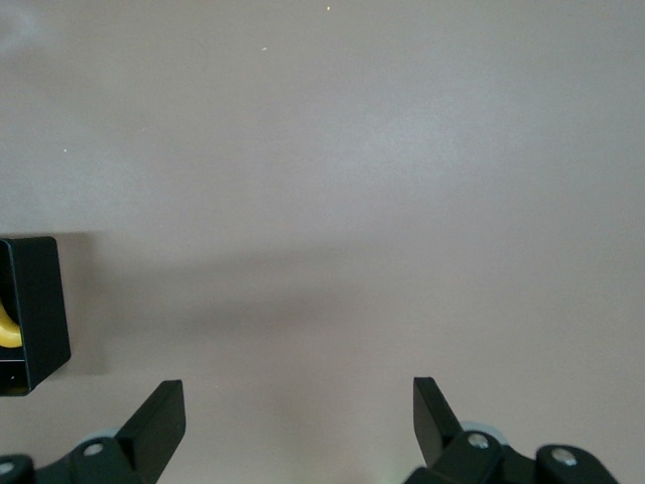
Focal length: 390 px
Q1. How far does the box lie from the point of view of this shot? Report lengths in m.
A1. 0.593

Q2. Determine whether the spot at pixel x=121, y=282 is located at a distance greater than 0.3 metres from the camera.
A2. Yes

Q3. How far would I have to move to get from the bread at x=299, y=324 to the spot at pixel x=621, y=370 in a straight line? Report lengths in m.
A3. Not in frame

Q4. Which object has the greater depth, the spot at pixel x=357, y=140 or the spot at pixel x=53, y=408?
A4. spot at pixel x=53, y=408

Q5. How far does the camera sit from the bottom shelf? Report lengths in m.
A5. Not in the image

